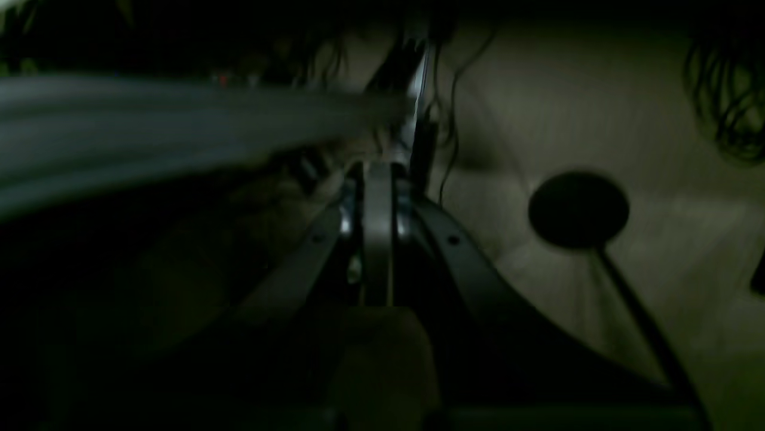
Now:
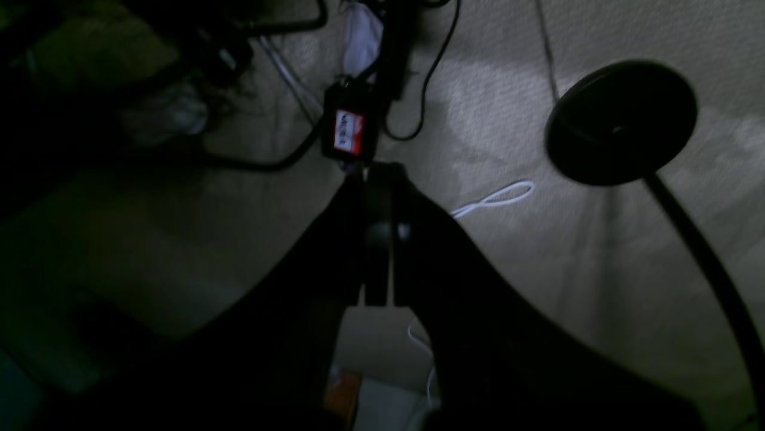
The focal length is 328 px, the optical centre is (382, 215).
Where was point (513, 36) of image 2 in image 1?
[495, 157]
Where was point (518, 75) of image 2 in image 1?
[502, 179]
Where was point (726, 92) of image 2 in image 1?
[646, 184]
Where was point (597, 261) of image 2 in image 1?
[600, 325]
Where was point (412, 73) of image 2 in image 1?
[434, 180]
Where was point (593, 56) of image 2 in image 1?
[548, 166]
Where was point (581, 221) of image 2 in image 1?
[574, 286]
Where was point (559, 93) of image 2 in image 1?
[530, 189]
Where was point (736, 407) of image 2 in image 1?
out of view
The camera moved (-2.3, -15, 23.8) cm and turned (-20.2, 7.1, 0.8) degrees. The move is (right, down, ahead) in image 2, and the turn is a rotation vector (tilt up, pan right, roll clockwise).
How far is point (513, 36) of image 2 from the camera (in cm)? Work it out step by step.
In image 1: (495, 157)
Lens distortion: small
With the camera's turn undone = (495, 157) rotated by (20.2, -7.1, -0.8) degrees = (461, 27)
Parallax in x = 461 - 513 = -52 px
Pixels from centre = 461 - 382 = 79 px
Depth = (focal length * move right - pixels from centre * move ahead) / parallax = (328 * (-2.3) - 79 * 23.8) / (-52) = (-754.4 - 1880.2) / (-52) = -2634.6 / (-52) = 50.7 cm
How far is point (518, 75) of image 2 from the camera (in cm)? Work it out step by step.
In image 1: (502, 179)
Lens distortion: small
With the camera's turn undone = (502, 179) rotated by (20.2, -7.1, -0.8) degrees = (466, 54)
Parallax in x = 466 - 518 = -52 px
Pixels from centre = 466 - 382 = 84 px
Depth = (focal length * move right - pixels from centre * move ahead) / parallax = (328 * (-2.3) - 84 * 23.8) / (-52) = (-754.4 - 1999.2) / (-52) = -2753.6 / (-52) = 53.0 cm
